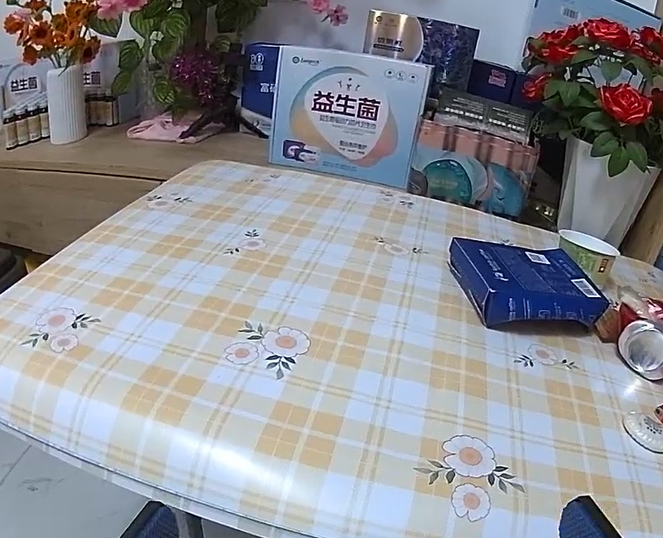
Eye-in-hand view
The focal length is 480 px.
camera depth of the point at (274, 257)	51.2 cm
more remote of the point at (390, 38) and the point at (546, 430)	the point at (390, 38)
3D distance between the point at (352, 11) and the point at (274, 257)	78.3 cm
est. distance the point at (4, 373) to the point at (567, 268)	58.0 cm
